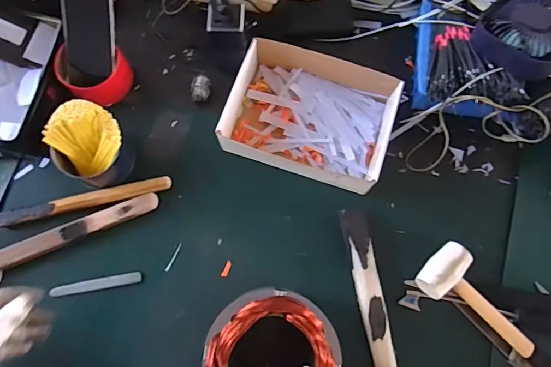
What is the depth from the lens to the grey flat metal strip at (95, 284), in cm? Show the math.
Edges: (48, 293), (142, 276)
Actual span across the view ≈ 14.2 cm
Span in the image = √((142 − 48)² + (293 − 276)²) = 96 px
Focal length ≈ 430 px
Distance = focal length × actual span / span in the image = 430 × 14.2 / 96 = 63.6 cm
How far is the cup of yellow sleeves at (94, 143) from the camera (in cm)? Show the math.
Edges: (64, 102), (111, 186)
Actual span across the view ≈ 14.4 cm
Span in the image = √((111 − 64)² + (186 − 102)²) = 96 px
Distance = focal length × actual span / span in the image = 430 × 14.4 / 96 = 64.5 cm
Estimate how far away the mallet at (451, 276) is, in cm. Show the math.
Edges: (419, 271), (535, 347)
Actual span across the view ≈ 19.6 cm
Span in the image = √((535 − 419)² + (347 − 271)²) = 139 px
Distance = focal length × actual span / span in the image = 430 × 19.6 / 139 = 60.6 cm
